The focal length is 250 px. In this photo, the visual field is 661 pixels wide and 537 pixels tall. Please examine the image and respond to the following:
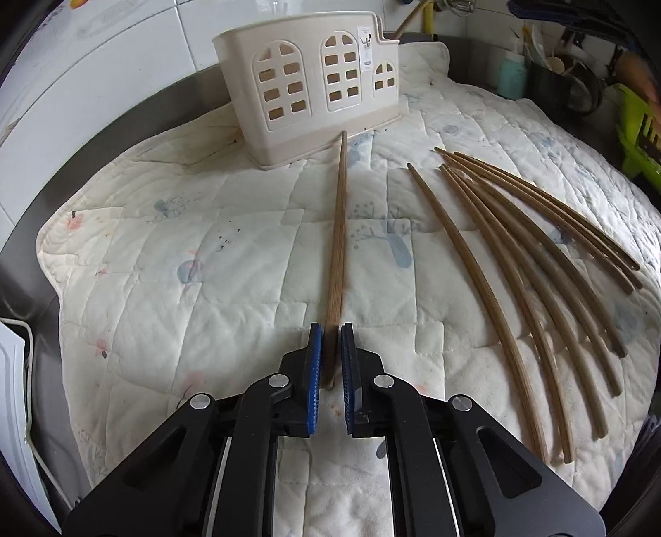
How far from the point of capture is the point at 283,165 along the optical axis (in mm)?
229

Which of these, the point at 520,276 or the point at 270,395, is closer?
the point at 270,395

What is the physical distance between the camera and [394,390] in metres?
0.073

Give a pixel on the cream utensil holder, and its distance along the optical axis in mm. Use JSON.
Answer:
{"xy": [313, 95], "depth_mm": 195}

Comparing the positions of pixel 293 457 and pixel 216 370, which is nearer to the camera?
pixel 293 457

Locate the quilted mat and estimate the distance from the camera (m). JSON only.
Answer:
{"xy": [206, 247], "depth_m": 0.175}

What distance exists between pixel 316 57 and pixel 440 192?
0.159m

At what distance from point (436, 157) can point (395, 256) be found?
13.1 cm

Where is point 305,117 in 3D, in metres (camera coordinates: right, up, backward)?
(-0.025, 0.140, -0.208)

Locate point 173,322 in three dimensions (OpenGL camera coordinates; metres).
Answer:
(-0.104, -0.036, -0.140)

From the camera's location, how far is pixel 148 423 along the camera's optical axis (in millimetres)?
100

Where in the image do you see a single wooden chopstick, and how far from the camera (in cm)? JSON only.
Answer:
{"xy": [338, 231], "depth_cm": 16.6}

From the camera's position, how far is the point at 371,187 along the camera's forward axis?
0.629ft

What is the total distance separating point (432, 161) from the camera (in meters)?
0.207

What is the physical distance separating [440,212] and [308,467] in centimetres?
17.2

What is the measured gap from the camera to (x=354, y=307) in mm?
134

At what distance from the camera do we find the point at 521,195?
0.167 m

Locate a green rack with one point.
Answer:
(640, 132)

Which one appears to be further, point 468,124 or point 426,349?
point 468,124

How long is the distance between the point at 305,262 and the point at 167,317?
10.3 cm

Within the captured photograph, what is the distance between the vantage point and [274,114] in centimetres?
19.2
